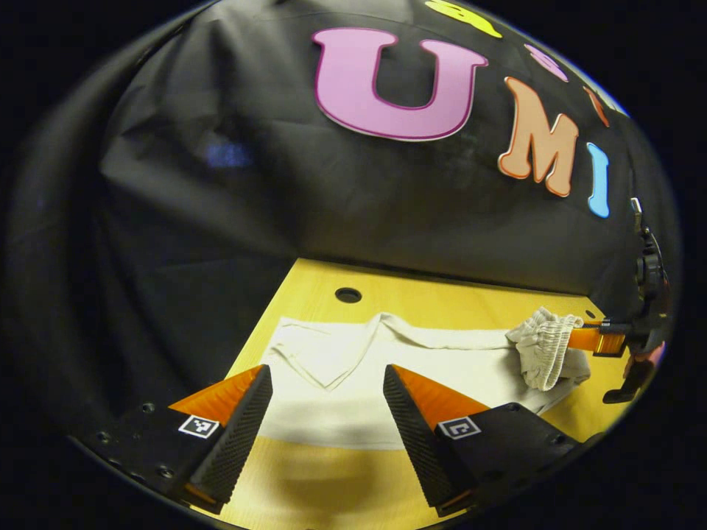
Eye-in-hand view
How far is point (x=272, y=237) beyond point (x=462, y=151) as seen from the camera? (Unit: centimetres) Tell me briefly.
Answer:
Just about 11.6 cm.
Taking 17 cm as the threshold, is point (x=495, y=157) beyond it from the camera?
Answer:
Yes.
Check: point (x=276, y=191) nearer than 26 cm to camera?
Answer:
No.
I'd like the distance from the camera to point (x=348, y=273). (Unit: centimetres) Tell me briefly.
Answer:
Estimated at 50.9 cm.
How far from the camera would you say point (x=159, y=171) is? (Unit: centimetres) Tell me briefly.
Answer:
Point (x=159, y=171) sits about 30.5 cm away.
